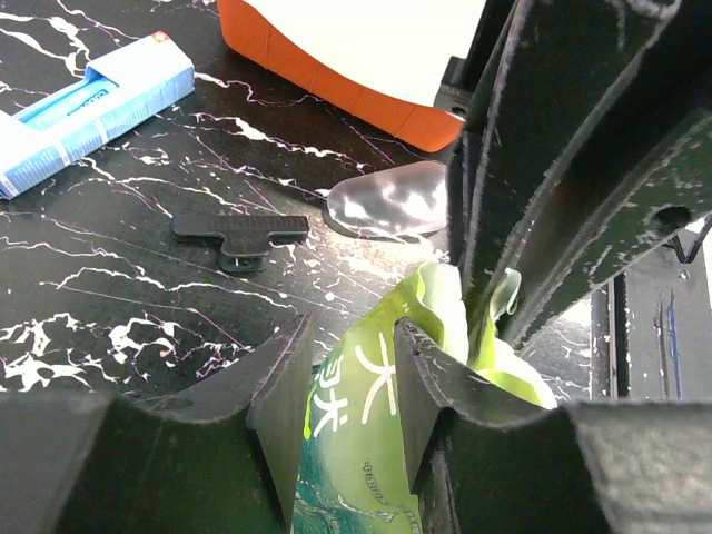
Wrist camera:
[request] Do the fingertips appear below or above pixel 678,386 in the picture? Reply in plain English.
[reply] The fingertips appear above pixel 678,386 in the picture.
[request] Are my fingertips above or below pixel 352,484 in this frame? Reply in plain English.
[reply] The fingertips appear above pixel 352,484 in the frame.
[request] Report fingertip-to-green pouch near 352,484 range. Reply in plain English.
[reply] approx 5.7 centimeters
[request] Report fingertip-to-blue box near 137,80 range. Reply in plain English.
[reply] approx 27.4 centimeters
